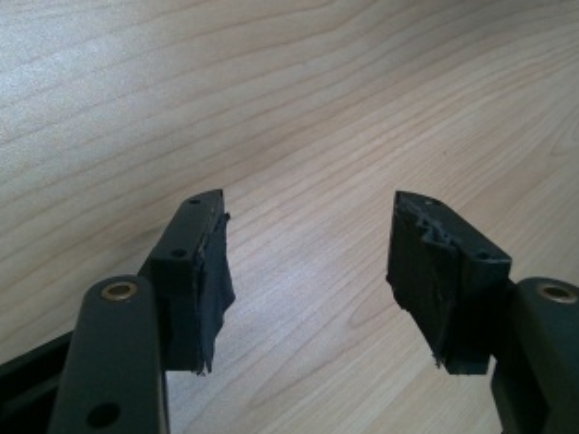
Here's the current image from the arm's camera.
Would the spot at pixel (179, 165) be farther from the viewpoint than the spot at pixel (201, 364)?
yes
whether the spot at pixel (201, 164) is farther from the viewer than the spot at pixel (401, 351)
no
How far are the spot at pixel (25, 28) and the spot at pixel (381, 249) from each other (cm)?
14.3 centimetres
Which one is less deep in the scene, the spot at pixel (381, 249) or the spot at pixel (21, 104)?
the spot at pixel (21, 104)
